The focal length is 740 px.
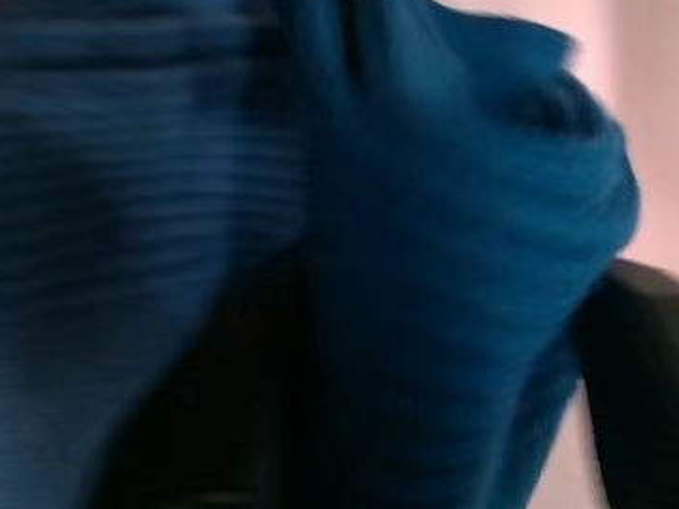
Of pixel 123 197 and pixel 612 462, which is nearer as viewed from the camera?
pixel 612 462

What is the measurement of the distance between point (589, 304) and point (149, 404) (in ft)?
0.145

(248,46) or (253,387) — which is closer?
(253,387)

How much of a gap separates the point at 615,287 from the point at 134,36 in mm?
70

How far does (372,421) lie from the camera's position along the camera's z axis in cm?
7.6

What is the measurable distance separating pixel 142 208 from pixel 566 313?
0.057 metres

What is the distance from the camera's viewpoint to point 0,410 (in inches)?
4.16

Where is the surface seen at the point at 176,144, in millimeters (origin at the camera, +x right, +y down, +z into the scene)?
(-22, -15, 101)

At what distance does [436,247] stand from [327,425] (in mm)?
22

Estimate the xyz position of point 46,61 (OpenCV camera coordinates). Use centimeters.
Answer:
(-3.8, -2.5, 9.6)

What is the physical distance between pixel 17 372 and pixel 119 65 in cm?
4.4

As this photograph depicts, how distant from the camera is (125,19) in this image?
0.100 metres

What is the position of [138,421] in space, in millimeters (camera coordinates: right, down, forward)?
(-17, 14, 65)

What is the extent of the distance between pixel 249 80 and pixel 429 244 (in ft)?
0.147

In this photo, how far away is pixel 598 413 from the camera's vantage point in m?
0.075

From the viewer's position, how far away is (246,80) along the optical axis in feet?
0.337

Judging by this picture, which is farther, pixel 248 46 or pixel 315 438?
pixel 248 46

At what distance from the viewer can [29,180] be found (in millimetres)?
97

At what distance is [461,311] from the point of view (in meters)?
0.072

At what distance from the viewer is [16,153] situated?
9.6 cm

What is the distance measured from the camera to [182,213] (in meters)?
0.103
